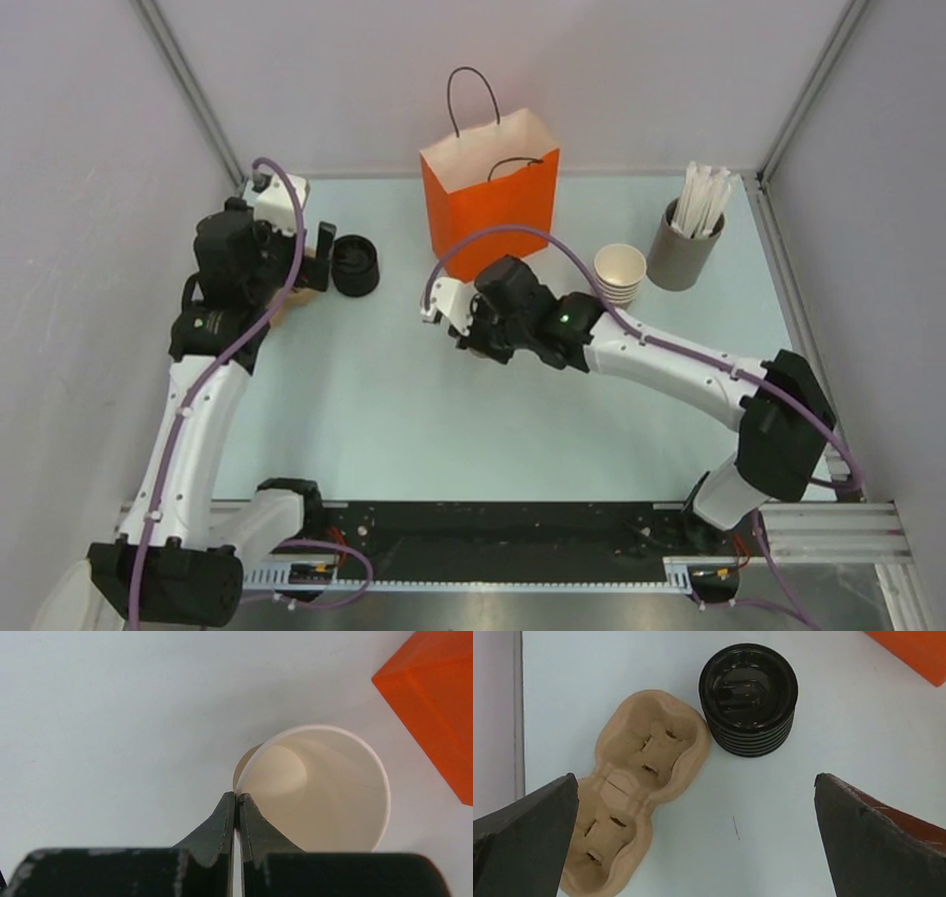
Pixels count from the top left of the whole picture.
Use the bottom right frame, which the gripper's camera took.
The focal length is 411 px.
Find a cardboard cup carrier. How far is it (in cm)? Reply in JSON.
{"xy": [635, 796], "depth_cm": 39.4}
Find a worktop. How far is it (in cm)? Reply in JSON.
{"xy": [832, 743], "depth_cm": 42.7}
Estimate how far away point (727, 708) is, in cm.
37.9
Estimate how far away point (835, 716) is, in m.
0.436
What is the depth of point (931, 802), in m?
0.387
